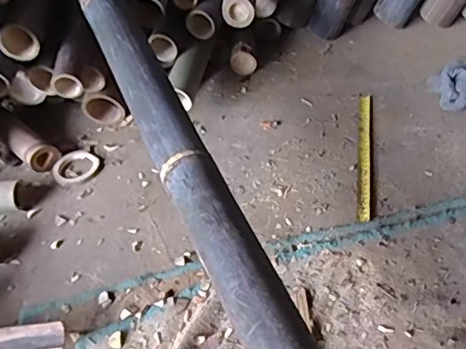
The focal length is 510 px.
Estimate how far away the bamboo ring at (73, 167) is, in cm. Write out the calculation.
Edge pixels: (52, 177), (101, 158)
Physical size: about 9.1 cm
Apparent size = sqrt((101 - 52)^2 + (177 - 158)^2) = 53 px
Distance from the camera = focal length * physical size / apparent size = 510 * 9.1 / 53 = 87.6 cm
